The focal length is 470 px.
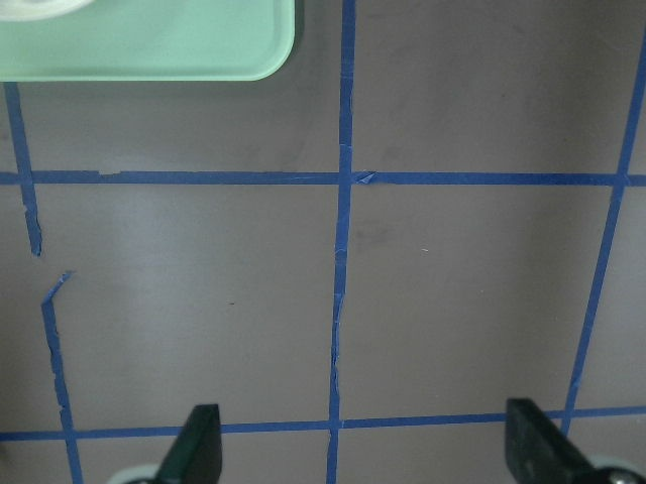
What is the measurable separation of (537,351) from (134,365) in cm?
36.8

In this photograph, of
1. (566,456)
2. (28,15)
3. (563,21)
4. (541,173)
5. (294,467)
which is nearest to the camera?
(566,456)

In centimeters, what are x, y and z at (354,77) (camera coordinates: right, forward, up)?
(2.3, 34.9, 12.4)

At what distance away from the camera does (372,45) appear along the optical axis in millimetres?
343

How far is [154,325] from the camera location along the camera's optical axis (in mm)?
398

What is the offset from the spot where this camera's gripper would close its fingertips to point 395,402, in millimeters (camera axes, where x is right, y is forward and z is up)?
(55, 285, -94)

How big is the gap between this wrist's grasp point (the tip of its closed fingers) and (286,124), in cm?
24.8

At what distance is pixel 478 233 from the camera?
0.398 meters

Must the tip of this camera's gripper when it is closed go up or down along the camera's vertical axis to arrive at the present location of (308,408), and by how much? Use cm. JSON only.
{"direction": "down", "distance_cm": 9.7}

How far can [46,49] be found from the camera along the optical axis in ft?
1.061

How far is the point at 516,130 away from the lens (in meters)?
0.372

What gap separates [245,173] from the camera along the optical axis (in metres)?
0.364

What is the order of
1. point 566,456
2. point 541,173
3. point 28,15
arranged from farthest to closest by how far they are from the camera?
point 541,173, point 28,15, point 566,456

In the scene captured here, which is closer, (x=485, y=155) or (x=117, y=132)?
(x=117, y=132)

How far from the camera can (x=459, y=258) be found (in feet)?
1.324

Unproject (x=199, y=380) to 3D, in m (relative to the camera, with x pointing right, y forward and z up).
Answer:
(-0.112, 0.419, -0.123)

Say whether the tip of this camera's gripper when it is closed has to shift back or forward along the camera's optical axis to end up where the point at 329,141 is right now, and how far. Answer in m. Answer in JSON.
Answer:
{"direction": "forward", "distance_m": 0.202}

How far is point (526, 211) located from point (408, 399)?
0.670ft

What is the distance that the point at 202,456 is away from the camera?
12.4cm

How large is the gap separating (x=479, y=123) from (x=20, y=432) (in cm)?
47.9

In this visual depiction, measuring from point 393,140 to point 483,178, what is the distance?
8.3cm

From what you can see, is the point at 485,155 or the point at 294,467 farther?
the point at 294,467

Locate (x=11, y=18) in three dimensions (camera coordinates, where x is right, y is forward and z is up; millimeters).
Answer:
(-212, 315, 153)

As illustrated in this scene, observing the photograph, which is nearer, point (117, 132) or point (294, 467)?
point (117, 132)

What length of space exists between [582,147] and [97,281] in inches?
16.17

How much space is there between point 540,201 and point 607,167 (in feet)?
0.199

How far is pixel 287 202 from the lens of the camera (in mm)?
374
